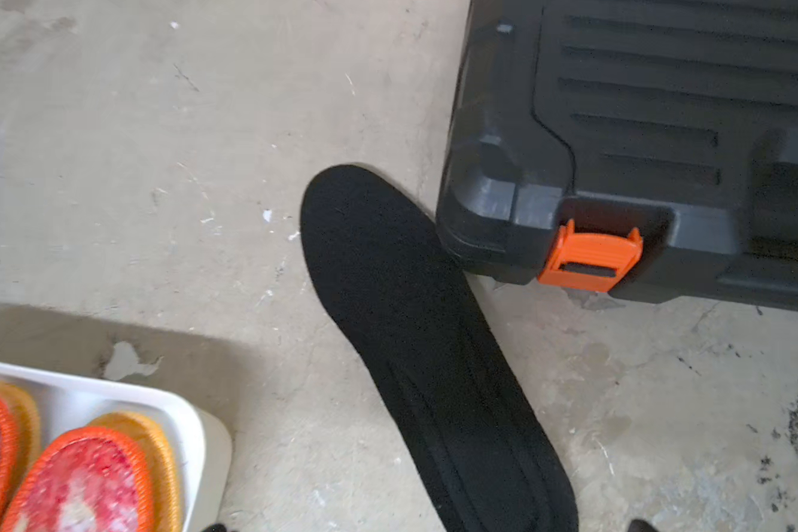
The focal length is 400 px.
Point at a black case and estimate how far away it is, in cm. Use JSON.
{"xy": [699, 105], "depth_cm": 17.2}
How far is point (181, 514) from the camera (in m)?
0.199
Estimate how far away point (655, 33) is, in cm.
18.3
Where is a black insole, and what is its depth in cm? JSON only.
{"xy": [392, 290], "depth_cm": 23.1}
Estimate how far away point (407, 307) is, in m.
0.228
